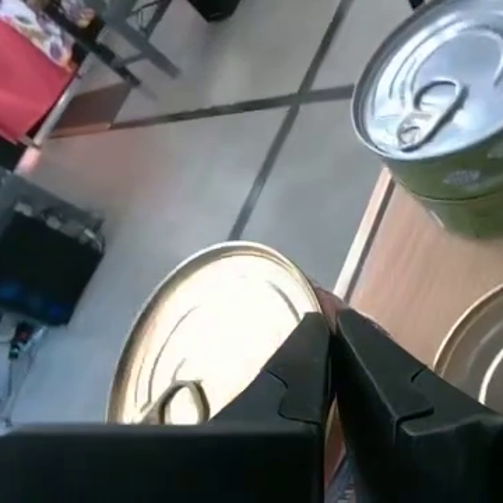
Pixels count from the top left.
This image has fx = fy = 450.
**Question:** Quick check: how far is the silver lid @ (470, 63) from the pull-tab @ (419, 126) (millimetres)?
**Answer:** 29

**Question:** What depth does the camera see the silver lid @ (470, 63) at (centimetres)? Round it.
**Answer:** 16

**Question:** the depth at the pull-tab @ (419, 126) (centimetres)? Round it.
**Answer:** 16

